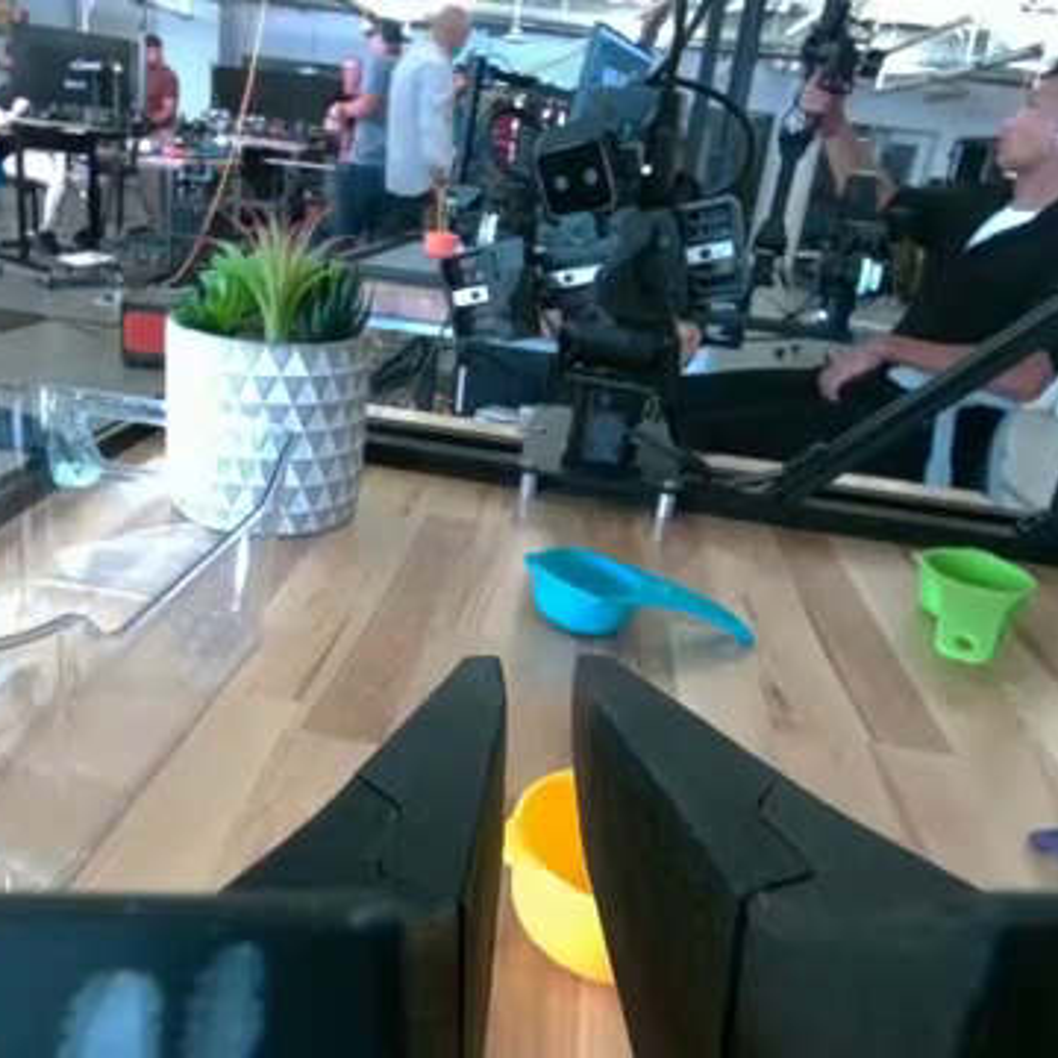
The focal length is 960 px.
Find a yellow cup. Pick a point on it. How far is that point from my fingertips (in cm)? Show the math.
Where the fingertips would meet: pixel (547, 704), depth: about 11.0 cm
Yellow cup: pixel (553, 900), depth: about 29.4 cm
Forward = object depth - fingertip depth = 29.4 - 11.0 = 18.4 cm
Right of the fingertips: about 1.9 cm
Down from the fingertips: about 9.3 cm
Total distance = sqrt(forward^2 + right^2 + down^2) = sqrt(18.4^2 + 1.9^2 + 9.3^2) = 20.7 cm
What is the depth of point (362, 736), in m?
0.420
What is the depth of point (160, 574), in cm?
54.6
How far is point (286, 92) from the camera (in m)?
4.406
